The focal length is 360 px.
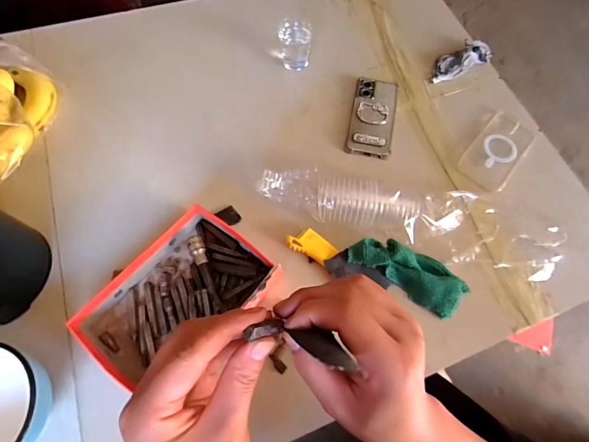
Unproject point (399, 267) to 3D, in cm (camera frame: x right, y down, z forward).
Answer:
(14.7, 6.4, 49.0)

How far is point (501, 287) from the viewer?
49.5 centimetres

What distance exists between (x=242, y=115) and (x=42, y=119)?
30.2 cm

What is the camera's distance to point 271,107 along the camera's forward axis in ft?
2.098

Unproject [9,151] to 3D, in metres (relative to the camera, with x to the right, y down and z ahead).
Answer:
(-0.375, -0.093, 0.531)

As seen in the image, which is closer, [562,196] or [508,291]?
[508,291]

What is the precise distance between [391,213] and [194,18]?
1.813 feet

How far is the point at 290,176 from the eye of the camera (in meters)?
0.530

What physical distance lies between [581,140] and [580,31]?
0.366 metres

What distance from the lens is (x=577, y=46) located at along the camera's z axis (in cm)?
110.9

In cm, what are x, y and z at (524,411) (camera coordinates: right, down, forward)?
(53.9, 44.6, 79.8)

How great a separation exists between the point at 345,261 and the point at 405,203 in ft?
0.393

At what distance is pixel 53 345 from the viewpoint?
0.488m

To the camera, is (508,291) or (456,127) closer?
(508,291)

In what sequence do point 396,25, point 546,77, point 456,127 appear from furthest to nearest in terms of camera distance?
point 546,77, point 396,25, point 456,127

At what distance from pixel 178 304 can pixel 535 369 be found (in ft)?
2.757

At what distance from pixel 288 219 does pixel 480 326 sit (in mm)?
307

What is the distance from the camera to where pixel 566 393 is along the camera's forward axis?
2.602 ft

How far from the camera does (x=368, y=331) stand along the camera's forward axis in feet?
0.680

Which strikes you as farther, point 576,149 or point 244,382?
point 576,149

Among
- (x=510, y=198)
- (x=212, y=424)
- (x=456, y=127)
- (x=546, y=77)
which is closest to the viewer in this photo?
(x=212, y=424)

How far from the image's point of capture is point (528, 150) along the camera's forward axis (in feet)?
1.928

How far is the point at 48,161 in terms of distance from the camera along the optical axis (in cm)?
59.8
